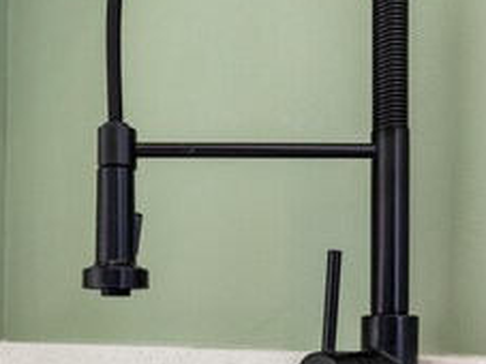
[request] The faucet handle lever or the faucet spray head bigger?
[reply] faucet spray head
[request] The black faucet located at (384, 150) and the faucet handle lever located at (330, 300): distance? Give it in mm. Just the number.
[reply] 111
